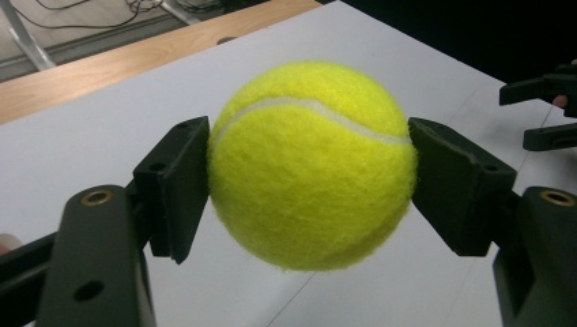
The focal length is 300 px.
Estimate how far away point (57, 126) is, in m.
0.286
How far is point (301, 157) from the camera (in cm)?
7.9
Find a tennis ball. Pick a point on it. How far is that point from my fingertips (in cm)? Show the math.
Where the fingertips would meet: at (301, 150), depth: about 10.8 cm
Tennis ball: at (313, 154), depth: about 7.9 cm
Ahead = object depth - fingertip depth = 7.9 - 10.8 = -2.9 cm
Right of the fingertips: about 0.2 cm
Down from the fingertips: about 0.2 cm
Total distance = sqrt(ahead^2 + right^2 + down^2) = sqrt((-2.9)^2 + 0.2^2 + 0.2^2) = 2.9 cm
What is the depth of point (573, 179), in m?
0.340
